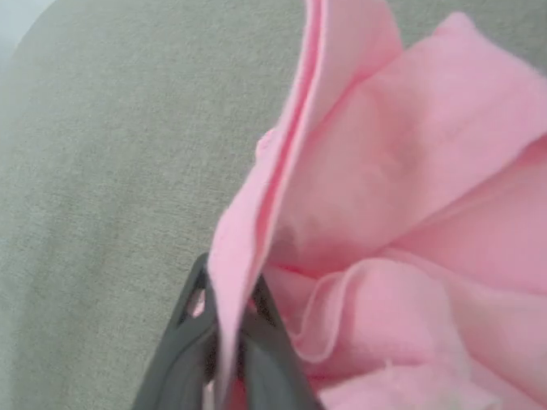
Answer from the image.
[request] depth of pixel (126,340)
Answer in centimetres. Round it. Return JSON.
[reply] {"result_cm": 21}
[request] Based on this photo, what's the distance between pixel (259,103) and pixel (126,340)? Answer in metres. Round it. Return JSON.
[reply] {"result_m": 0.16}
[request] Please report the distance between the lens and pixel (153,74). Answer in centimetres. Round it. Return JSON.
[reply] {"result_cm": 30}
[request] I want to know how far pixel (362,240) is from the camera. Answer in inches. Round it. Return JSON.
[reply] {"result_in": 6}
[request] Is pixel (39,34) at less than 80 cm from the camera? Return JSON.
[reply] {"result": true}
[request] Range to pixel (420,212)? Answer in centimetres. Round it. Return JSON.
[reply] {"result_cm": 15}
